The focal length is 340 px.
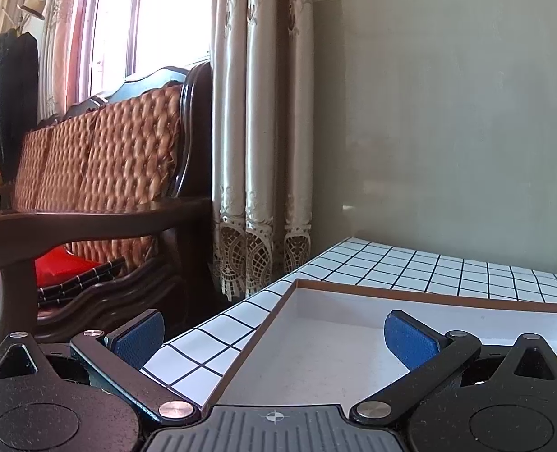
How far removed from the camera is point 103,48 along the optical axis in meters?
1.484

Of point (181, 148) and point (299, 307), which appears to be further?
point (181, 148)

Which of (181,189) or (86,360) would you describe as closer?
(86,360)

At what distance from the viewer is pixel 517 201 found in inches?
20.28

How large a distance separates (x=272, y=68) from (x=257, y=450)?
25.90 inches

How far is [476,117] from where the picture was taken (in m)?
0.533

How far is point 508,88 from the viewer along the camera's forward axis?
484mm

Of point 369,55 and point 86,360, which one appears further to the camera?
point 369,55

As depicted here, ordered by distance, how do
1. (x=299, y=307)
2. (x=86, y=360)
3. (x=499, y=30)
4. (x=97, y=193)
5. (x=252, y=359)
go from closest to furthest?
(x=86, y=360), (x=252, y=359), (x=299, y=307), (x=499, y=30), (x=97, y=193)

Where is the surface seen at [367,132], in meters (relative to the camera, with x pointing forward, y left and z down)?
(0.660, -0.183, -0.193)

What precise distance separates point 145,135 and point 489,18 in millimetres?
836

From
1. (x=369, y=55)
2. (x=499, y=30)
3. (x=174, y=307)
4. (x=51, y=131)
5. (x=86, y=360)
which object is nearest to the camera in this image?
(x=86, y=360)

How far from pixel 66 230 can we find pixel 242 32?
0.499m

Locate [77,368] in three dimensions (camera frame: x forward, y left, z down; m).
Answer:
(0.077, 0.057, 0.040)

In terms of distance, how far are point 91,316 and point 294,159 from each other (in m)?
0.510

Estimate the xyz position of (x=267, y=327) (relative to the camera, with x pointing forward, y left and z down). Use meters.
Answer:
(0.273, 0.009, 0.085)

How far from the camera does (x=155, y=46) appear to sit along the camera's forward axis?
1152mm

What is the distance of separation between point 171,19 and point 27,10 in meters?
1.356

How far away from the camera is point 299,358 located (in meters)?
0.288

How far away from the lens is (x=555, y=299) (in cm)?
37.2

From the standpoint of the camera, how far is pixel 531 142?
18.89 inches

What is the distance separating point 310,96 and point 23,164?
169.9cm

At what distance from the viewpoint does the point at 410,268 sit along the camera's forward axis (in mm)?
520
